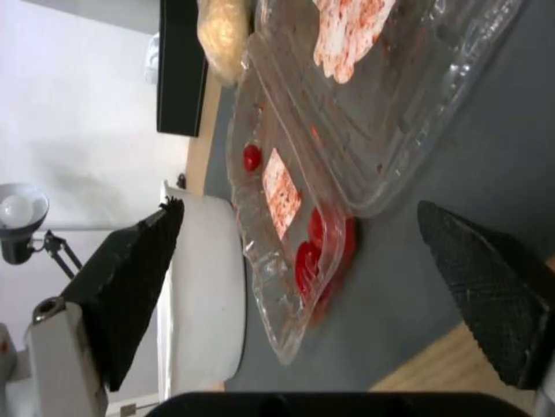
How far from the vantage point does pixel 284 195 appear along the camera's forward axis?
23.2cm

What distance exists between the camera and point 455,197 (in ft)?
0.372

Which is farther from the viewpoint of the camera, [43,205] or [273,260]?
[43,205]

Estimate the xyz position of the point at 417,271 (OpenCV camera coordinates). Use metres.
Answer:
(0.065, 0.023, 0.130)

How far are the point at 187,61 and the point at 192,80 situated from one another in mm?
36

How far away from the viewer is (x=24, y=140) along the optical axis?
716mm

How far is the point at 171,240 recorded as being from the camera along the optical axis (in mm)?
115

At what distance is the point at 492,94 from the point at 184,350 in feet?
0.958

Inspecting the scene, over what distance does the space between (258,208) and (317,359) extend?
0.109m

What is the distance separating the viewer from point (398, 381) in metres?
0.139

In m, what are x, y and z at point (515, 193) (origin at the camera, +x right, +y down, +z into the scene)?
(0.082, -0.003, 0.095)

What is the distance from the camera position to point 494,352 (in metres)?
0.082

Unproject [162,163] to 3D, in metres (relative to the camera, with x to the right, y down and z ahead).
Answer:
(-0.365, -0.102, 0.889)

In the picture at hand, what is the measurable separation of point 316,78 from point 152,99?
686 millimetres

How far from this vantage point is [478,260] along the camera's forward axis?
0.285ft

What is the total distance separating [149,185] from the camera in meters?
0.921

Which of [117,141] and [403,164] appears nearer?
[403,164]

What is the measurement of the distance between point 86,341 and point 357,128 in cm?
14.6

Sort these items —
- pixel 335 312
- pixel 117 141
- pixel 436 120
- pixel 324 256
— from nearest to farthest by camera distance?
pixel 436 120
pixel 324 256
pixel 335 312
pixel 117 141

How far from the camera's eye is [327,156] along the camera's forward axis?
18.6cm

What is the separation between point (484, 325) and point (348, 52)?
124 mm

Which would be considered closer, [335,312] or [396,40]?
[396,40]

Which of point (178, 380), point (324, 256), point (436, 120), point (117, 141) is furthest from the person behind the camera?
point (117, 141)
